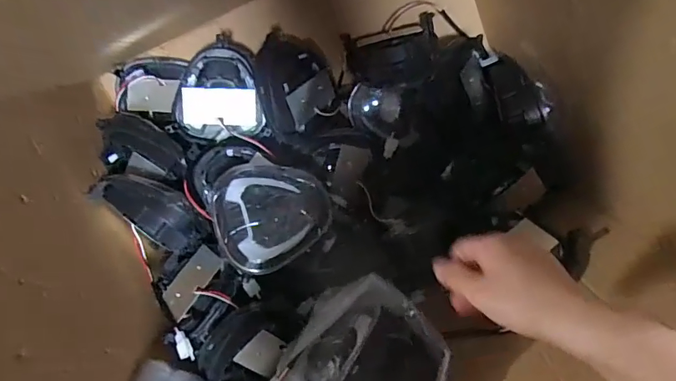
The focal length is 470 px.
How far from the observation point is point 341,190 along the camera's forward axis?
72.3cm

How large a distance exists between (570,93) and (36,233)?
661mm

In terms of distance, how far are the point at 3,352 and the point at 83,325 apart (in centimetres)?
10.3

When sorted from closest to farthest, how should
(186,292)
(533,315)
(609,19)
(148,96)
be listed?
(533,315) < (609,19) < (186,292) < (148,96)

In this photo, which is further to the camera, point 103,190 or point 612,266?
point 103,190

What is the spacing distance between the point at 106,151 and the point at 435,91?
48.4 cm

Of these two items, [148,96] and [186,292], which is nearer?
[186,292]

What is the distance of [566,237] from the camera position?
0.597 m

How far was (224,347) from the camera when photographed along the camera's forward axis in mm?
589

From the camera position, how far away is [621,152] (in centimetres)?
55.0

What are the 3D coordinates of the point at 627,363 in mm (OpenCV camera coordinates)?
(185, 110, 301)

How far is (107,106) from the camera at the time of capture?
74.3 centimetres

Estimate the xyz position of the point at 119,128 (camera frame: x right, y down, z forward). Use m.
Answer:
(-0.309, -0.088, 0.667)

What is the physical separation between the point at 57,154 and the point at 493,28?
0.649 m

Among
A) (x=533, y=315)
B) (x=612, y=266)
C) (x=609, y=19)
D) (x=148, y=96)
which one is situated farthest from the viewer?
(x=148, y=96)

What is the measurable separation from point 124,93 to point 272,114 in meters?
0.230

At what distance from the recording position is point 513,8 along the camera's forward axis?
66.4cm

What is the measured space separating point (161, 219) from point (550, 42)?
54.7cm

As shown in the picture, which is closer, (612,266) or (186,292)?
(612,266)

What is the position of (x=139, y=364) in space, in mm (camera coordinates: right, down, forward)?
(-232, 204, 551)

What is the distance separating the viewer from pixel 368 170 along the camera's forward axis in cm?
73.7

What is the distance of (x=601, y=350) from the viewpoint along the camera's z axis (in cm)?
30.9

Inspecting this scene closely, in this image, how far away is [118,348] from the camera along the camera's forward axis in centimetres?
53.5
